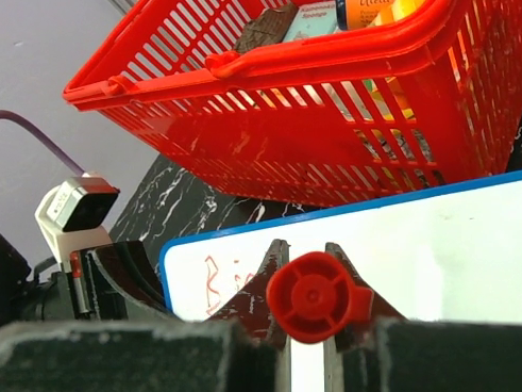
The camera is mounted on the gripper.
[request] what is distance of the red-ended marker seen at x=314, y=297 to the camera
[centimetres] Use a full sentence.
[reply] The red-ended marker seen at x=314, y=297 lies at roughly 7.5 cm from the camera.
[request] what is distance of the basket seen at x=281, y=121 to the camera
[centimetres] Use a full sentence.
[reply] The basket seen at x=281, y=121 lies at roughly 32.5 cm from the camera.
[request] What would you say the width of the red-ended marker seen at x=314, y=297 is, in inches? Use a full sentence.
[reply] The breadth of the red-ended marker seen at x=314, y=297 is about 0.6 in.
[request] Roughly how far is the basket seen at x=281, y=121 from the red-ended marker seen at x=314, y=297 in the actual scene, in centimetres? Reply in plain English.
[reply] Straight-line distance, the basket seen at x=281, y=121 to the red-ended marker seen at x=314, y=297: 26.4 cm.
